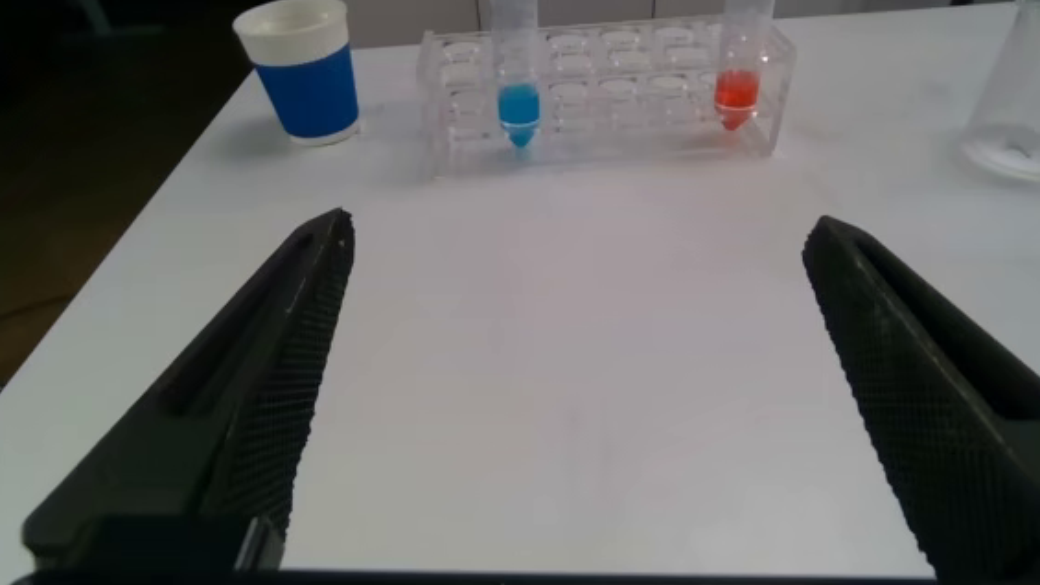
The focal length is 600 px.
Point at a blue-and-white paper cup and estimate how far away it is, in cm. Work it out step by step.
Location: (310, 52)
Edge pixels: (260, 77), (350, 65)
Size in the image = √((350 - 260)² + (77 - 65)²) = 91 px
Actual size ≈ 6.2 cm
Depth = focal length × actual size / size in the image = 600 × 6.2 / 91 = 40.9 cm
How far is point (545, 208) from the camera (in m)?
0.38
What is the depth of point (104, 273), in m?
0.36
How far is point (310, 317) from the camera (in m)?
0.10
